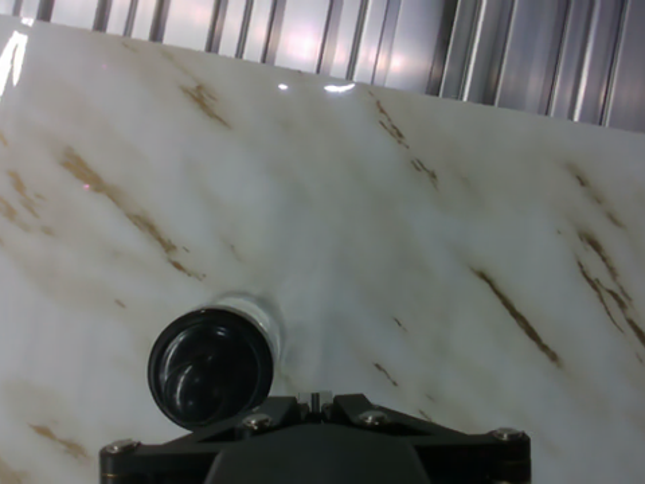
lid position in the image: (211, 366)
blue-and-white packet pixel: can't see any blue-and-white packet
